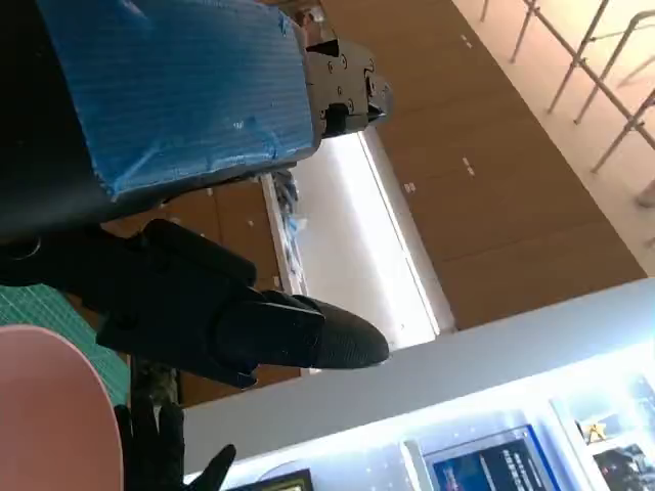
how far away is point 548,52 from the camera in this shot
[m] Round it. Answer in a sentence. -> It's roughly 2.8 meters from the lens.
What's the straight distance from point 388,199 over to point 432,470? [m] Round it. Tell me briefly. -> Close to 1.4 meters.
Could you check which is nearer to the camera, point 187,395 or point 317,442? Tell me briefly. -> point 317,442
